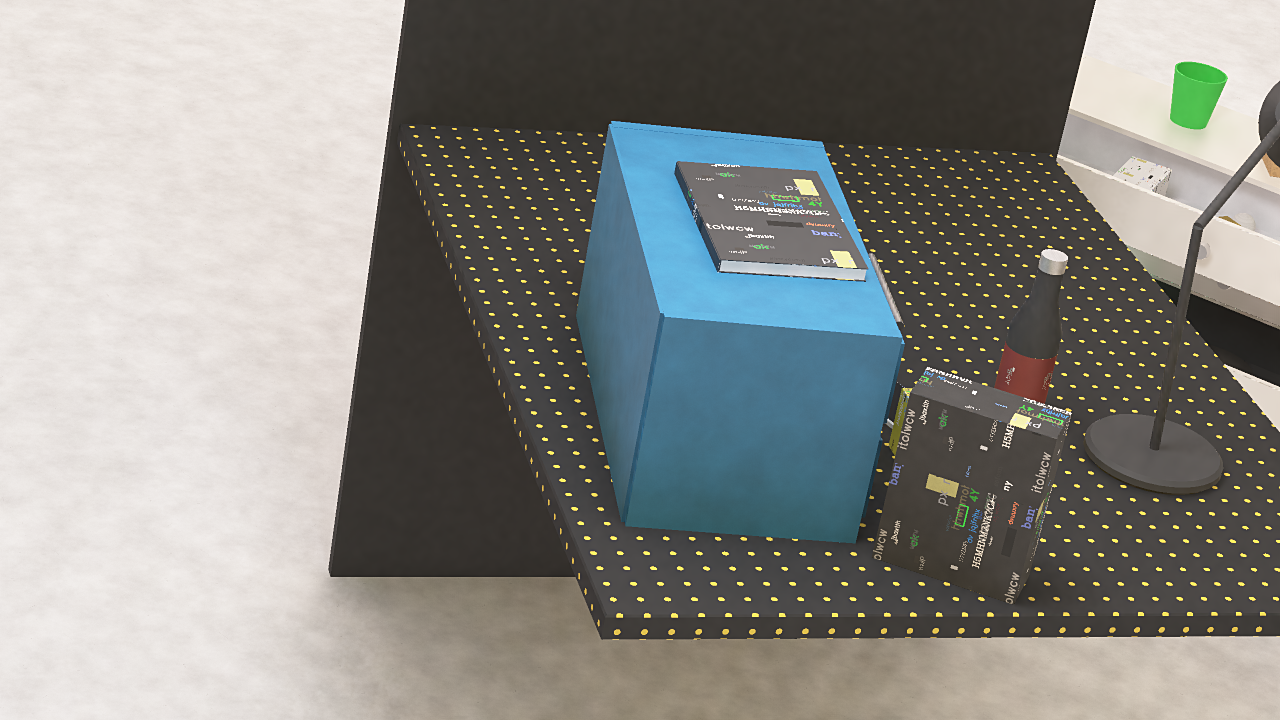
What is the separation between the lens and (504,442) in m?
4.274

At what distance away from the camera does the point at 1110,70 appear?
5050 millimetres

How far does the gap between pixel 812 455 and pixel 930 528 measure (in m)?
0.144

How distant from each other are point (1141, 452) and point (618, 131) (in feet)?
2.296

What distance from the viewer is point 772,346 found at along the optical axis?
3.100 metres

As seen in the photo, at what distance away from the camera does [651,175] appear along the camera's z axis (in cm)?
336.7

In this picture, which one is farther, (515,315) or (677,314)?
(515,315)

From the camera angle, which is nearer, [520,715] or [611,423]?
[611,423]

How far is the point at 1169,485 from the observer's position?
3427mm

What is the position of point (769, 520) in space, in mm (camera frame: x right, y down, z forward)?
(136, 169, 3202)

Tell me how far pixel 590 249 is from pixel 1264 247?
1.443 meters

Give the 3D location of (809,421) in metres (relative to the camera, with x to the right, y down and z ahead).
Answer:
(0.175, 0.064, 3.149)

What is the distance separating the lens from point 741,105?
4102 millimetres

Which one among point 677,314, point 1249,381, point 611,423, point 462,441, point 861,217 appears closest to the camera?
point 677,314

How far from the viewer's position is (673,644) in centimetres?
430.4

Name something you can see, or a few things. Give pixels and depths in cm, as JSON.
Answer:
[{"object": "book", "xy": [769, 222], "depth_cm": 327.1}]

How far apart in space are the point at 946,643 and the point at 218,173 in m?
1.716

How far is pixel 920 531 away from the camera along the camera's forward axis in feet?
10.417
